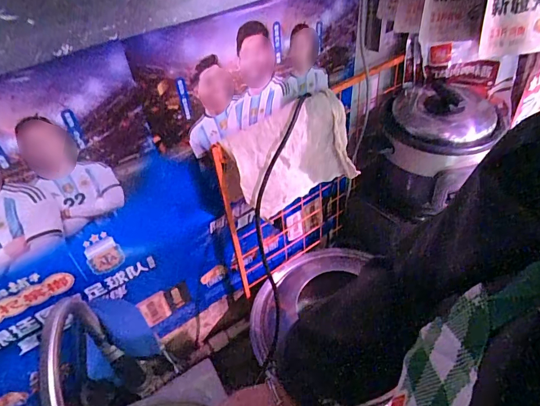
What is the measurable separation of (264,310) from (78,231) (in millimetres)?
389

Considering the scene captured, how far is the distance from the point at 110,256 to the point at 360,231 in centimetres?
51.1

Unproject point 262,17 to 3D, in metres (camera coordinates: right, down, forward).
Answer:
(-0.011, -0.261, 0.546)

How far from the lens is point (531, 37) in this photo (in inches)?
19.06

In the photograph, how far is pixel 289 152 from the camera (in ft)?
2.18

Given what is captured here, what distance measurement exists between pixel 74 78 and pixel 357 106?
1.645ft

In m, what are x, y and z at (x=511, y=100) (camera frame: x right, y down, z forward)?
(0.461, -0.196, 0.743)

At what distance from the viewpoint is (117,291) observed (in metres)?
0.66

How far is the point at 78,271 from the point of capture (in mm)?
578

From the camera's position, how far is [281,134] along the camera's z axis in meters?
0.62

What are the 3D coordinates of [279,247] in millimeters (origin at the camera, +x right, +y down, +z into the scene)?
(20, 99, 870)

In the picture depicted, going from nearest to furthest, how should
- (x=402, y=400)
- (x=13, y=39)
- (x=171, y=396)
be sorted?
1. (x=402, y=400)
2. (x=13, y=39)
3. (x=171, y=396)

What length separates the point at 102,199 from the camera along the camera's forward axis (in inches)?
22.04

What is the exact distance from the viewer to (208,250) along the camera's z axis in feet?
2.45

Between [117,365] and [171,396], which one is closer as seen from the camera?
[117,365]

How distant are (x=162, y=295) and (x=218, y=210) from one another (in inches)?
7.84

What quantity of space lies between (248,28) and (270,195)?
258 millimetres

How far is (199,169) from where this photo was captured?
0.63 metres

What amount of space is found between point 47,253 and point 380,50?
0.64 metres

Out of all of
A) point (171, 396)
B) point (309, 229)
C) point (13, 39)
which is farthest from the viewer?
point (309, 229)

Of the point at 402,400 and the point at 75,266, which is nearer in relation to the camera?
the point at 402,400

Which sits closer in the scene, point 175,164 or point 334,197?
point 175,164

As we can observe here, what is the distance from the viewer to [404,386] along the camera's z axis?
0.32m
